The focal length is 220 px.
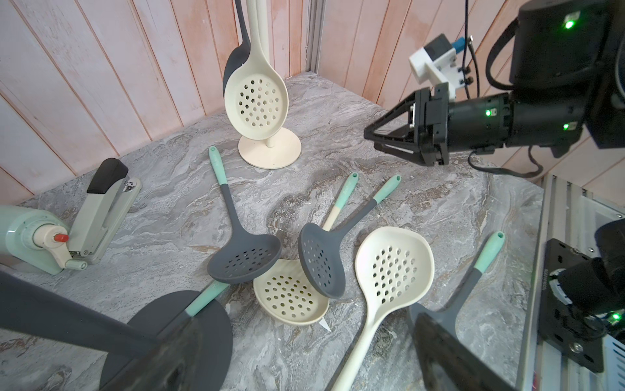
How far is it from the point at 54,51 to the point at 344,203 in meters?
0.501

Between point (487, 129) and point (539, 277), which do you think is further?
point (539, 277)

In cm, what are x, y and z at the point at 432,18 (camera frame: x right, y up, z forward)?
(29.9, 40.1, 51.8)

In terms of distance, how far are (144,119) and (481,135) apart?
1.922ft

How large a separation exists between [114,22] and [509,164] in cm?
89.2

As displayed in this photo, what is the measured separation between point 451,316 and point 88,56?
26.47 inches

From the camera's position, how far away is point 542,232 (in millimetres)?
420

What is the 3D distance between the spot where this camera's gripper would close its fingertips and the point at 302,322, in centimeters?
18.0

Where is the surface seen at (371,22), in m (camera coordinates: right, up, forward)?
(0.178, 0.453, 0.598)

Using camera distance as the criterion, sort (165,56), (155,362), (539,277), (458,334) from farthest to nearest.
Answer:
(165,56), (539,277), (458,334), (155,362)

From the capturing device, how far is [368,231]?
386mm

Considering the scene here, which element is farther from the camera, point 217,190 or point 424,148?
point 217,190

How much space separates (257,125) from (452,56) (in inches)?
11.12

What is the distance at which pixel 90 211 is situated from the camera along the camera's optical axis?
1.018 ft

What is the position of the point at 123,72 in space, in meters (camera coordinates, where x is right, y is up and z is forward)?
(-0.335, 0.218, 0.400)

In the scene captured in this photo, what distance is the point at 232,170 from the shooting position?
0.437 m

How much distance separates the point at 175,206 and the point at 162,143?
169 mm

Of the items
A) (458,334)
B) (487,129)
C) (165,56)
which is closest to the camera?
(487,129)

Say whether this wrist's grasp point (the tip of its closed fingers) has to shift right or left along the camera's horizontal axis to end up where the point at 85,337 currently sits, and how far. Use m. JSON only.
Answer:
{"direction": "left", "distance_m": 0.142}

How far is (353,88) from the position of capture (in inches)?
28.60

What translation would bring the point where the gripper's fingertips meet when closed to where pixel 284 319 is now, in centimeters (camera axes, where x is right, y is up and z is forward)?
(-2.4, -7.5, 14.9)

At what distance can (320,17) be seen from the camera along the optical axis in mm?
653

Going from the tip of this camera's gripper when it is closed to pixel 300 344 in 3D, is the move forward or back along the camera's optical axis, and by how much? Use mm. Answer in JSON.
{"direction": "forward", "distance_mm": 182}

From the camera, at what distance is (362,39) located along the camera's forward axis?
2.071ft

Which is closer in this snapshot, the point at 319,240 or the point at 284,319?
the point at 284,319

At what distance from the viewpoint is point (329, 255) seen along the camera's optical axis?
0.316 meters

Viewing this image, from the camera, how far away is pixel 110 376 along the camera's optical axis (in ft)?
0.789
